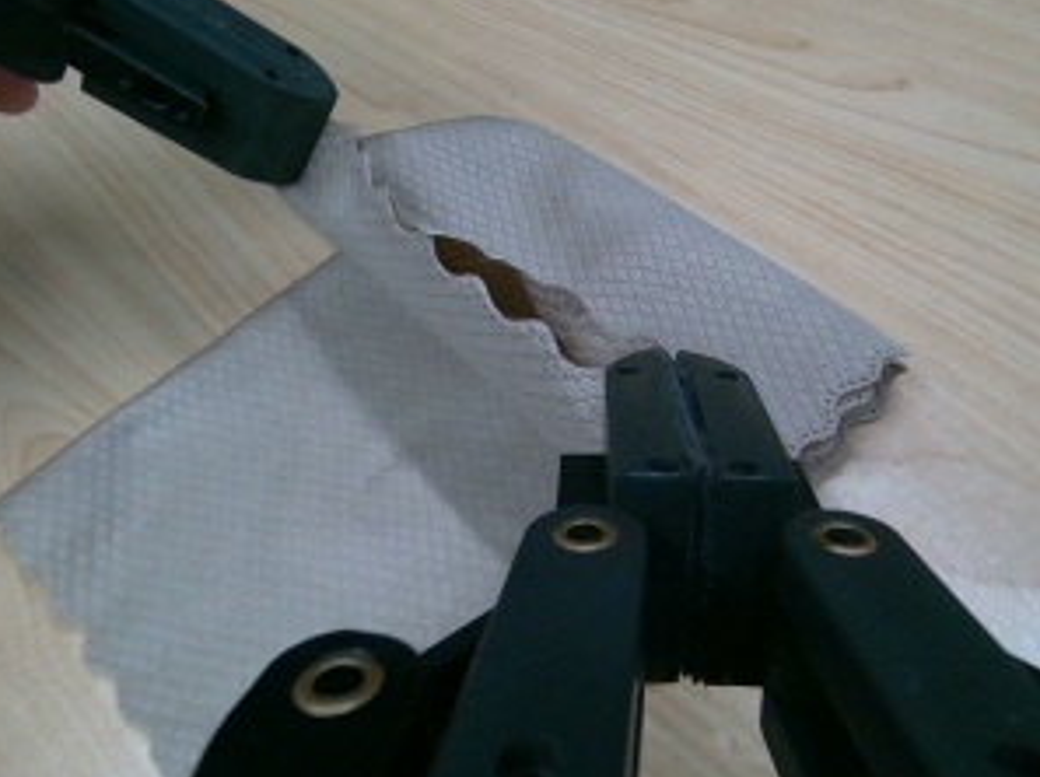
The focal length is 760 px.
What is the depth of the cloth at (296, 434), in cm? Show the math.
Physical size: about 16.3 cm
Edges: (34, 572), (701, 224)
Size in pixels = sqrt((701 - 34)^2 + (572 - 224)^2) = 752 px
Distance from the camera = focal length * physical size / size in pixels = 760 * 16.3 / 752 = 16.5 cm
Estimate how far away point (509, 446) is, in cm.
16.1
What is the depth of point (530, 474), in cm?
15.4
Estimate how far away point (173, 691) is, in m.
0.141
